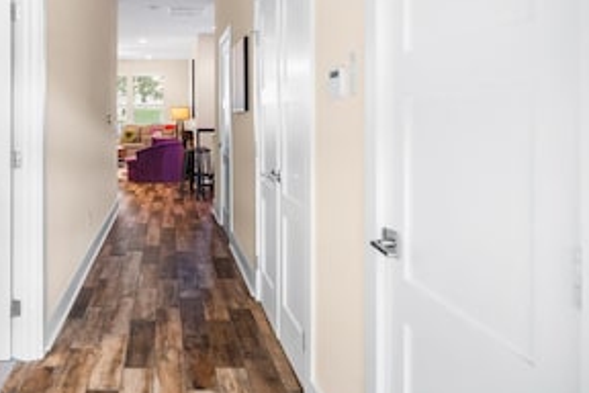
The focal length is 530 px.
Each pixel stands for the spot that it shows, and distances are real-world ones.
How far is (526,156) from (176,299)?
2975mm

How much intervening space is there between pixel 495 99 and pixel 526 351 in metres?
0.46

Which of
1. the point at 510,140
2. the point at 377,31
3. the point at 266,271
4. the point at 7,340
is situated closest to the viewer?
the point at 510,140

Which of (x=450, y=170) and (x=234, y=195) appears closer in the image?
(x=450, y=170)

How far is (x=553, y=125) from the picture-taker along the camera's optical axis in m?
1.01

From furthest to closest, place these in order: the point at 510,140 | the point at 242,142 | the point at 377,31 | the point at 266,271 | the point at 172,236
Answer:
1. the point at 172,236
2. the point at 242,142
3. the point at 266,271
4. the point at 377,31
5. the point at 510,140

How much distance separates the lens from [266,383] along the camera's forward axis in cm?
271

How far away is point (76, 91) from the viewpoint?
11.4 feet

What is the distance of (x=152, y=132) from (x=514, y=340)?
1207cm

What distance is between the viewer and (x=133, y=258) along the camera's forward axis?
15.0ft

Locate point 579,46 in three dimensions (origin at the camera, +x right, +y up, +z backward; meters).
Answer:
(0.42, 0.24, -0.92)

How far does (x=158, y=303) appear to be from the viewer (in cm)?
358

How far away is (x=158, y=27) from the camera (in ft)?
27.1

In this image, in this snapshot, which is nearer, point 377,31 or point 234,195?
point 377,31

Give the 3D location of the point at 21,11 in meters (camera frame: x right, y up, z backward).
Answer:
(-1.37, 0.92, -2.34)

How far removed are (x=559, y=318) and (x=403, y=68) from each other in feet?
2.22

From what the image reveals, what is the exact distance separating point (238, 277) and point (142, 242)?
52.7 inches

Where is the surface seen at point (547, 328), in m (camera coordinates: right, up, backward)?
(0.40, -0.21, -1.08)

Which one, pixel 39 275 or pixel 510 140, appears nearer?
pixel 510 140

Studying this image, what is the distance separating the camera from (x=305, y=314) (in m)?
2.55

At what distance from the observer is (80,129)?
3642mm

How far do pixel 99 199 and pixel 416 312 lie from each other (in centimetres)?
389

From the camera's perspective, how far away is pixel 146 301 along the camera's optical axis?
11.8 feet
